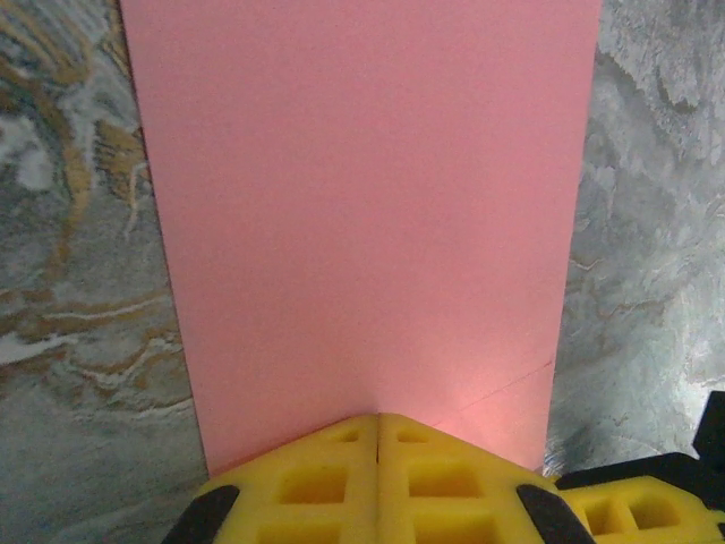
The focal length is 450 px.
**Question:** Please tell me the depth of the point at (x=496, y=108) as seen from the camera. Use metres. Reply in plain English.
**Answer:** In camera coordinates, the point at (x=496, y=108) has a depth of 0.096 m.

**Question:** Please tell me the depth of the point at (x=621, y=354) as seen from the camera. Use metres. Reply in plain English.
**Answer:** In camera coordinates, the point at (x=621, y=354) has a depth of 0.169 m.

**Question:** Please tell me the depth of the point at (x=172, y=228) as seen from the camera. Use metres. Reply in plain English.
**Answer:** In camera coordinates, the point at (x=172, y=228) has a depth of 0.061 m.

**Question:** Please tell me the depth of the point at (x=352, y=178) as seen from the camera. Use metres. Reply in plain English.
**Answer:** In camera coordinates, the point at (x=352, y=178) has a depth of 0.077 m.

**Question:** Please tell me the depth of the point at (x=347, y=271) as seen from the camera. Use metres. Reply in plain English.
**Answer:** In camera coordinates, the point at (x=347, y=271) has a depth of 0.081 m.

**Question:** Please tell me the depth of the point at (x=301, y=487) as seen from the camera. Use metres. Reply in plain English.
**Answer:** In camera coordinates, the point at (x=301, y=487) has a depth of 0.073 m.

